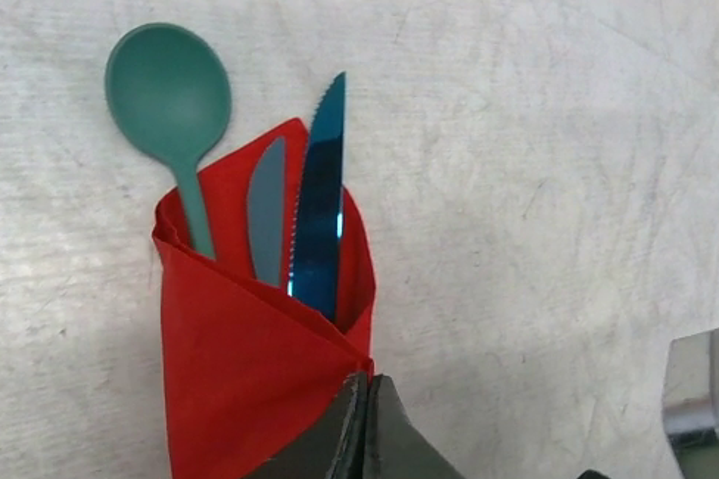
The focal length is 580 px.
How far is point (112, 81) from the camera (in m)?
0.197
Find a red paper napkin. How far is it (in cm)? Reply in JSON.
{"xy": [257, 364], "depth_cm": 18.1}
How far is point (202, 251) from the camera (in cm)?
21.1
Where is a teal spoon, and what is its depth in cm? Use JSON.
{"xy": [165, 77], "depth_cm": 20.3}
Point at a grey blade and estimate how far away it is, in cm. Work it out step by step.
Pixel: (267, 186)
Edges: (247, 211), (283, 212)
Apparent size = √((283 − 247)² + (212 − 211)²) = 36 px
Real size ≈ 1.3 cm
Distance from the camera = focal length × real size ÷ apparent size = 580 × 1.3 ÷ 36 = 20.9 cm
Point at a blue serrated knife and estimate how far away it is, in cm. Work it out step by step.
Pixel: (318, 217)
Edges: (300, 194), (341, 197)
Apparent size = √((341 − 300)² + (197 − 194)²) = 41 px
Real size ≈ 1.6 cm
Distance from the camera = focal length × real size ÷ apparent size = 580 × 1.6 ÷ 41 = 22.6 cm
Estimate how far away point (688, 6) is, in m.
0.331
